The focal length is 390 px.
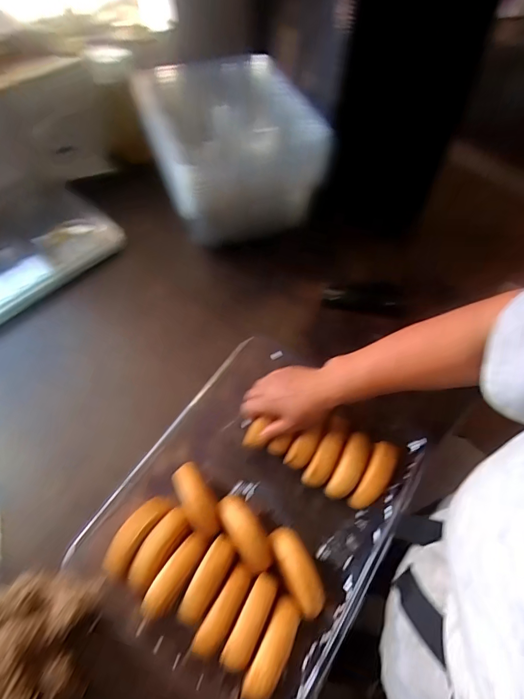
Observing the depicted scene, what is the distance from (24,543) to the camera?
1.898 feet

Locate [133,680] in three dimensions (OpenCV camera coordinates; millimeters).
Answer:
(-158, 405, 472)

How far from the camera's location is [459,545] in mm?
277

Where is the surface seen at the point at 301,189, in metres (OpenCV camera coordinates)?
(0.083, -0.334, 0.808)

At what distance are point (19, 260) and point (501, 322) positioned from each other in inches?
34.60

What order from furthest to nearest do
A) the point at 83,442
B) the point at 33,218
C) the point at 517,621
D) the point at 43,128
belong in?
1. the point at 33,218
2. the point at 43,128
3. the point at 83,442
4. the point at 517,621

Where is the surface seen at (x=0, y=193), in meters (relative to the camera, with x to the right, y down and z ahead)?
(-0.623, -0.372, 0.918)

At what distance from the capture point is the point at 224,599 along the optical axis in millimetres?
458

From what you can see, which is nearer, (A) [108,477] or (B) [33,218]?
(A) [108,477]

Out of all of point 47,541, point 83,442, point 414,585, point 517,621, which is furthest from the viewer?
point 83,442

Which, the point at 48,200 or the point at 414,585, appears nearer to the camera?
the point at 414,585

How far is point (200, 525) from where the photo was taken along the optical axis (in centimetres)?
49.2

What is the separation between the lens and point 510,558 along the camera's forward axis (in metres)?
0.226

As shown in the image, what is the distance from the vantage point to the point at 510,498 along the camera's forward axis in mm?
241

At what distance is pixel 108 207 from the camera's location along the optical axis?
890 mm

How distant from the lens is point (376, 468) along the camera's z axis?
1.646 ft

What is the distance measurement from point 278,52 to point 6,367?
113.4 centimetres

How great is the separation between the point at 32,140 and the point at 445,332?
3.281 ft

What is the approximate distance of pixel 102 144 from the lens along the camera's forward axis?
97.4 centimetres

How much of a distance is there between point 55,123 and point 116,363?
615 millimetres

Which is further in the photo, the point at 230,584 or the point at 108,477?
the point at 108,477

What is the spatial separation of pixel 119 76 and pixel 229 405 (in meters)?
0.787

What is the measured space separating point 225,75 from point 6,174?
1.868 ft
